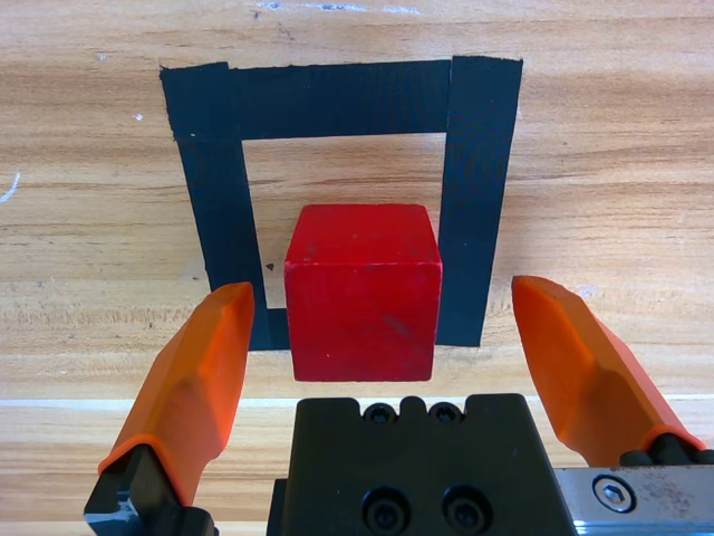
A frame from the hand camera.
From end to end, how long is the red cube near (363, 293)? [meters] 0.054 meters
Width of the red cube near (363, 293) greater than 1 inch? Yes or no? yes
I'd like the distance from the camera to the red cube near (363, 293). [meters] 0.108 meters
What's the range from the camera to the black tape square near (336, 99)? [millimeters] 127 millimeters
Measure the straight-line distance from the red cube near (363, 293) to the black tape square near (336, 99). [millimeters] 59 millimeters
